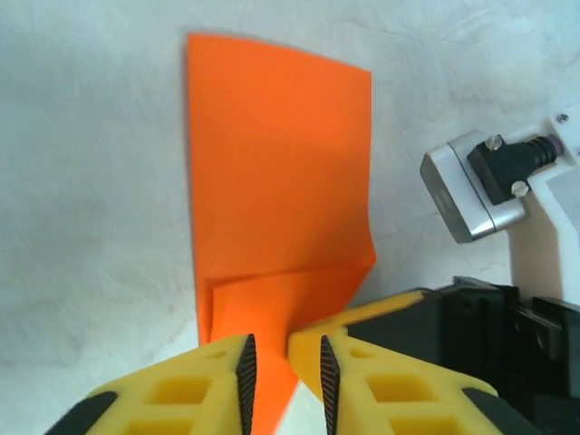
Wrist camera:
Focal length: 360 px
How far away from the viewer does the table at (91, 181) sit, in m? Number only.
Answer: 0.126
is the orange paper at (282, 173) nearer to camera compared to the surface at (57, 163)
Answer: nope
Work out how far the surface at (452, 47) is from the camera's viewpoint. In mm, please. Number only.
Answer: 244
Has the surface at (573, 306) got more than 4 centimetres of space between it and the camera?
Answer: yep
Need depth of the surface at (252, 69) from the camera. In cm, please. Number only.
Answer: 16.1
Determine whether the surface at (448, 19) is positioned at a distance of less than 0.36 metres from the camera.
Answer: yep
